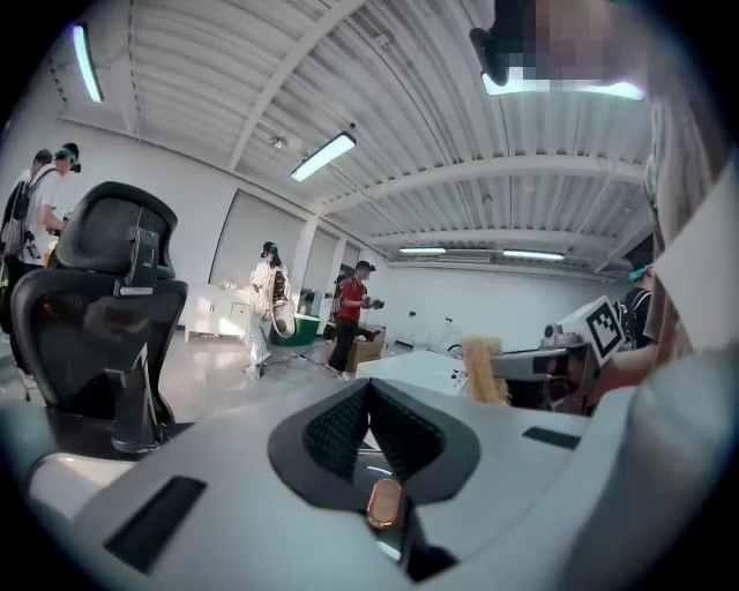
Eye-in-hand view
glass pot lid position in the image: Can't see any glass pot lid.
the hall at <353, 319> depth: 2.17 m.
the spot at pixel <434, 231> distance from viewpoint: 3.50 m.
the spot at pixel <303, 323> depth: 2.87 m.
